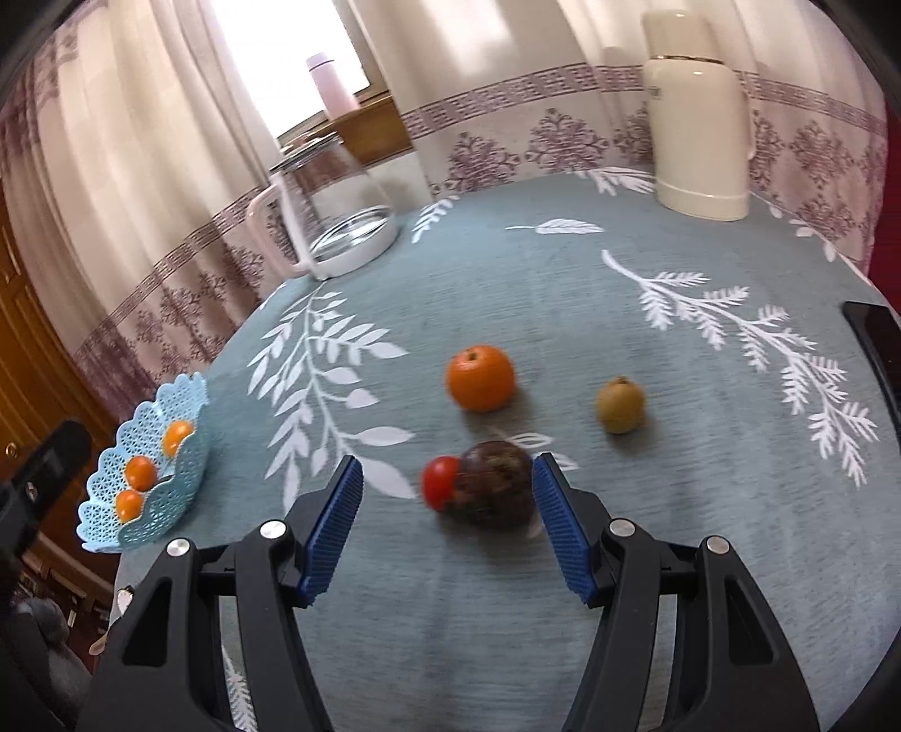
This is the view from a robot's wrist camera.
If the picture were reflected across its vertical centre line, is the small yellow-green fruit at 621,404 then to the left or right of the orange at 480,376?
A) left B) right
A
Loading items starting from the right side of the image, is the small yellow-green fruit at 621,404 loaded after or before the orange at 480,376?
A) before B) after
A
